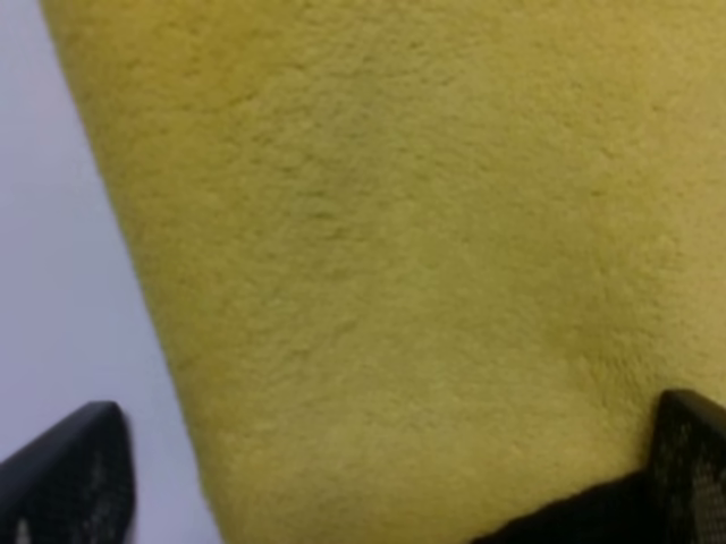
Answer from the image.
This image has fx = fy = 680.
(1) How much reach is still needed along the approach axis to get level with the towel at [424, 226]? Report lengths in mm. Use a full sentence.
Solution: In the pointing direction, the distance still to close between the jaws and the towel at [424, 226] is 7 millimeters.
